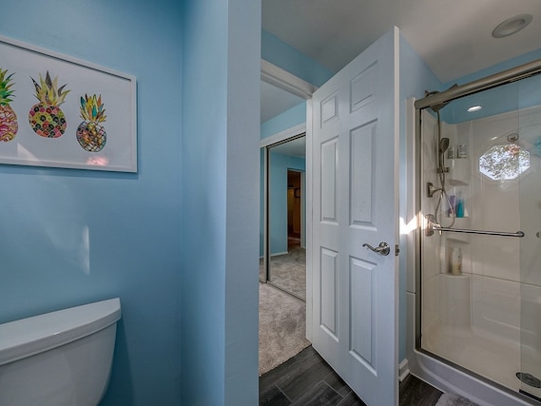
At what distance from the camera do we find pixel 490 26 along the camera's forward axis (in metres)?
1.36

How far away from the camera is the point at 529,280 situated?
4.92 ft

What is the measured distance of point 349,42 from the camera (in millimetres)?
1497

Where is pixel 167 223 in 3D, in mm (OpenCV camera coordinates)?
(-522, 107, 1046)

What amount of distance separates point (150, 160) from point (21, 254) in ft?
1.86

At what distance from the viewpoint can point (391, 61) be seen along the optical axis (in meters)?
1.02

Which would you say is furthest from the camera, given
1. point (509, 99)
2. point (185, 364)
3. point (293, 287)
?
point (293, 287)

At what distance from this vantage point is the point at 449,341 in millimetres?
1552

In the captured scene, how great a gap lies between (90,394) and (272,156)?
380cm

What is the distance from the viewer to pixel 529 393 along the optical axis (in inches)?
42.8

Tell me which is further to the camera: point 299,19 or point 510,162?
point 510,162

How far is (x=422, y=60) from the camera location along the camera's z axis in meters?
1.71

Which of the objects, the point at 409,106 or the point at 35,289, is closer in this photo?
the point at 35,289

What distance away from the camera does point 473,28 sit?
1.38 meters

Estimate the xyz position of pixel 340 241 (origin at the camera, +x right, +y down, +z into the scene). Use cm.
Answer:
(48, 26, 139)

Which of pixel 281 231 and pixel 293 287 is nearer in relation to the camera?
pixel 293 287

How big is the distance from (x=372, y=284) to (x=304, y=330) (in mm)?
1049

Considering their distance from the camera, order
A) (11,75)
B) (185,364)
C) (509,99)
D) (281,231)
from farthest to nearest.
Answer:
(281,231) > (509,99) > (185,364) > (11,75)

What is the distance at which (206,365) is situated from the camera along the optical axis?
778 millimetres

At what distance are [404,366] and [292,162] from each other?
3.74 metres

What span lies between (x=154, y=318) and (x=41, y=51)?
1194 mm

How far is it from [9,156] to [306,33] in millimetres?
1714

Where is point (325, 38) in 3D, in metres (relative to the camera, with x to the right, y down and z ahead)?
(0.40, -1.19, 1.47)
